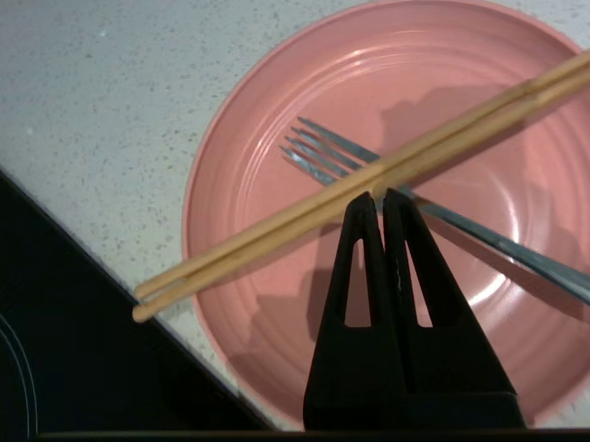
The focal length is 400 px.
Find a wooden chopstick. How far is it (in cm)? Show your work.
Location: (415, 158)
Edge pixels: (382, 158), (396, 184)
Apparent size = √((396 - 382)² + (184 - 158)²) = 30 px
Physical size ≈ 1.2 cm
Distance from the camera = focal length × physical size / apparent size = 400 × 1.2 / 30 = 16.0 cm
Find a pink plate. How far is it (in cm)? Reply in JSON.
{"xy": [396, 63], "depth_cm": 20.0}
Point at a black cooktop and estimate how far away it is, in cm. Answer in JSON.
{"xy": [60, 369], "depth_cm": 21.8}
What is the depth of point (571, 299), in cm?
15.9
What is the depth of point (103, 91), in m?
0.262
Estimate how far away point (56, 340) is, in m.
0.224
